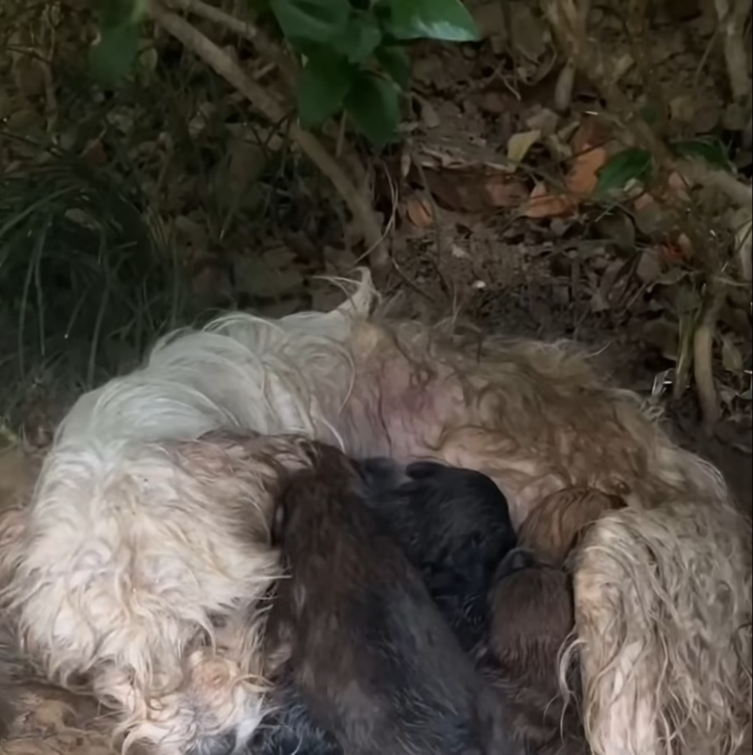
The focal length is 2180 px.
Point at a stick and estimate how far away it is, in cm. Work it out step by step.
Pixel: (706, 361)
Opposite edges: (706, 430), (711, 293)
Apparent size = √((711 − 706)² + (430 − 293)²) = 137 px
Actual size ≈ 10.3 cm
Depth = focal length × actual size / apparent size = 2180 × 10.3 / 137 = 163.9 cm
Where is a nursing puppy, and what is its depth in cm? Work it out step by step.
Pixel: (445, 535)
Opposite edges: (408, 465), (487, 628)
Apparent size = √((487 − 408)² + (628 − 465)²) = 181 px
Actual size ≈ 11.7 cm
Depth = focal length × actual size / apparent size = 2180 × 11.7 / 181 = 140.9 cm
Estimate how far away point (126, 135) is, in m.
1.475
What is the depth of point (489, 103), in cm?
159.4
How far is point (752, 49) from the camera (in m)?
1.631
